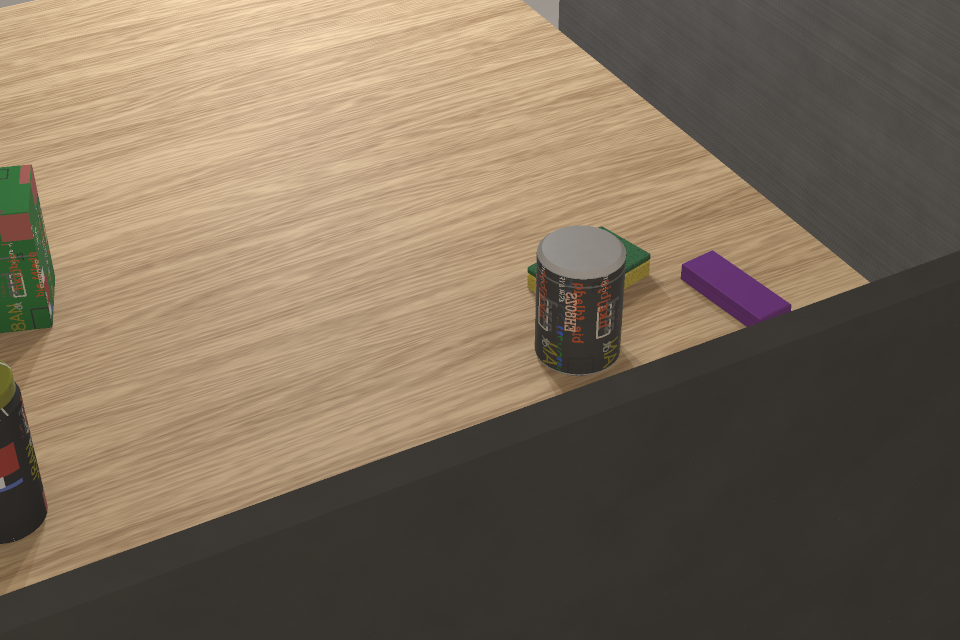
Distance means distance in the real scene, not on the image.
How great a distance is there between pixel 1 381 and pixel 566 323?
1.490 feet

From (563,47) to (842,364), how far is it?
3.499 ft

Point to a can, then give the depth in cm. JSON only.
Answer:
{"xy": [579, 300], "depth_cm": 130.4}

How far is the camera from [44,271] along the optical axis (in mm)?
1401

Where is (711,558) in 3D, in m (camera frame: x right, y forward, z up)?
(0.124, 0.851, -0.127)

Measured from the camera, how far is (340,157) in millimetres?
1636

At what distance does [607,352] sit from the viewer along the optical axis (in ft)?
4.423

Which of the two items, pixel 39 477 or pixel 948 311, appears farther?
pixel 39 477

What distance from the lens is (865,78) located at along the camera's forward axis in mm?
1747

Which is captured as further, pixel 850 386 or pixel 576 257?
pixel 576 257

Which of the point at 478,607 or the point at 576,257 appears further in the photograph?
the point at 576,257

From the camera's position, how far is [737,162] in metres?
2.024

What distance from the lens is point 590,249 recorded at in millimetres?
1315

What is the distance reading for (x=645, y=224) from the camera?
60.56 inches

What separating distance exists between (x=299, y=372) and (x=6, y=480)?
28.6 cm

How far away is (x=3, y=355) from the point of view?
4.538 feet

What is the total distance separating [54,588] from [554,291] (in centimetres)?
70.8

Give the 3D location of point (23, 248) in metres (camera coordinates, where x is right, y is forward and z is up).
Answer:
(-0.389, 1.358, 0.061)
